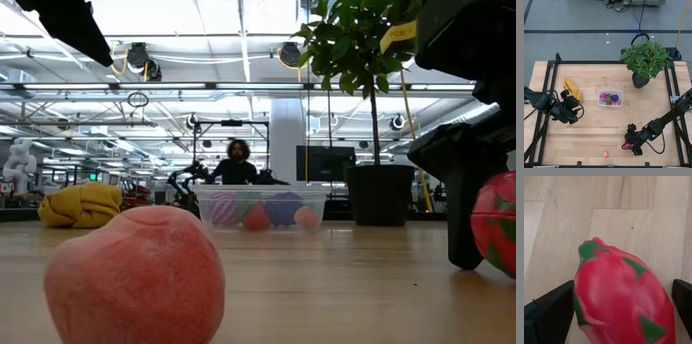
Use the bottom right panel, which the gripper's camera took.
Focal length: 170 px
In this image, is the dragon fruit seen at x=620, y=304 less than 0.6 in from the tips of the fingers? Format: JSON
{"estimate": false}

